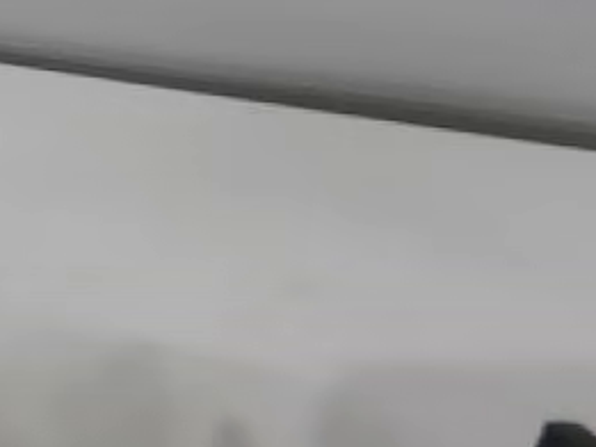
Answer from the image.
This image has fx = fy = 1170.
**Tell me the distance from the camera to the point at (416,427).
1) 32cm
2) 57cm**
1

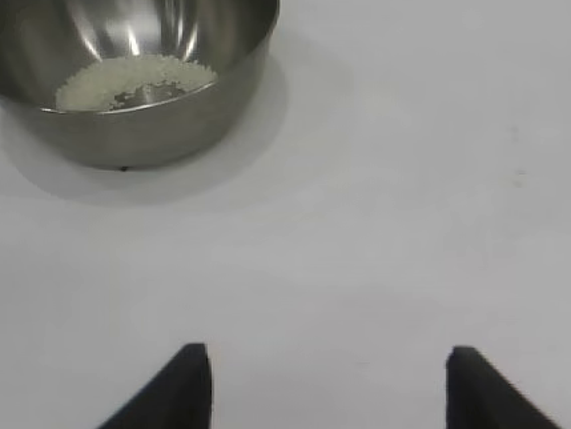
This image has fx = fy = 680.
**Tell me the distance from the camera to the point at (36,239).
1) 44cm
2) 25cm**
1

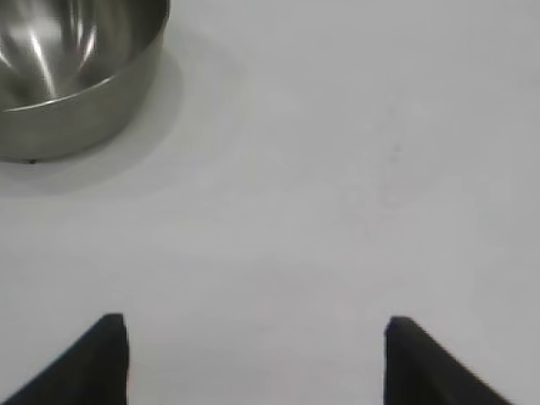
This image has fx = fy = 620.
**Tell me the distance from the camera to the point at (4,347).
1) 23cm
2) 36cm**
2

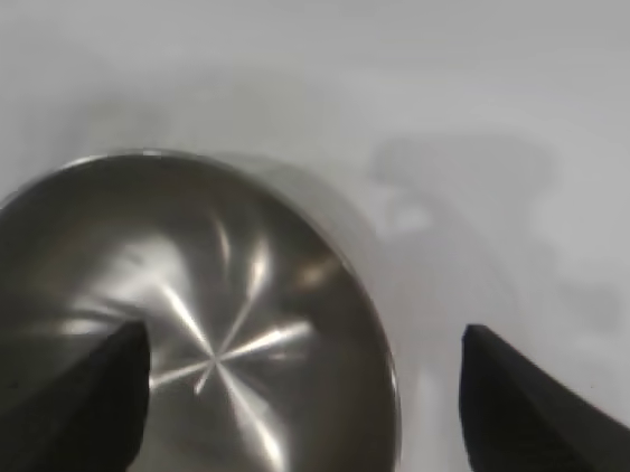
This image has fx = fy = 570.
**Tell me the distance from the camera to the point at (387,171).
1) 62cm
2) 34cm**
2

